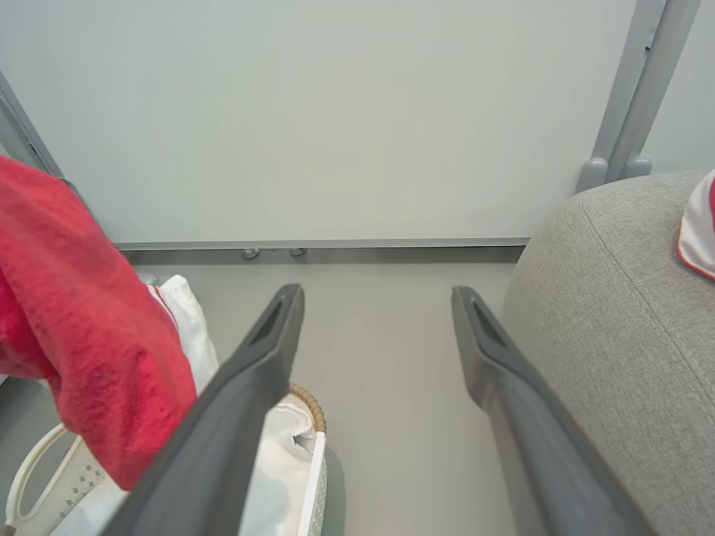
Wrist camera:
### how far away is the seat at (638, 357) from the camera in this shot
(in millimetres)
232mm.

### i need the depth for the hanging garment at (31, 297)
(in millimetres)
174mm.

### please estimate depth for pixel (243, 266)
(in millimetres)
842mm.

### Ranking pixel (138, 226) and pixel (95, 273) by distance from the camera, which comes out farther?
Pixel (138, 226).

### What's the straight distance from the seat at (638, 357) over to pixel (239, 60) in millimetres?
593mm.

### What's the straight distance from pixel (644, 308) over to the hanging garment at (31, 297) in millimetres?
357mm.

### Could you check which is nearer to the camera, pixel (121, 209) or pixel (62, 135)?
Pixel (62, 135).

